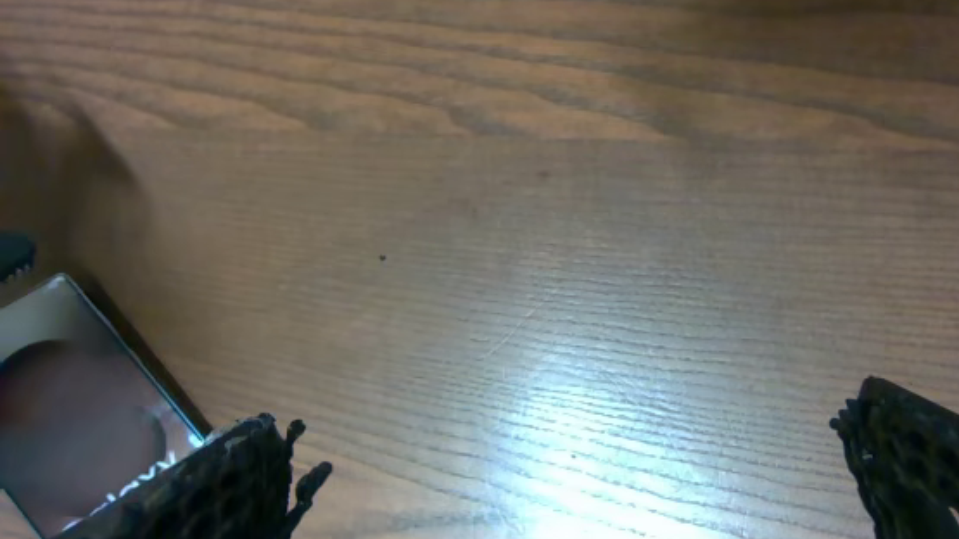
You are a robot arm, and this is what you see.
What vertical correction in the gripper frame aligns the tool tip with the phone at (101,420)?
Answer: down by 152 millimetres
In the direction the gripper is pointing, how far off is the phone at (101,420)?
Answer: roughly 173 millimetres
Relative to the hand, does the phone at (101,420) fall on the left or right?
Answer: left
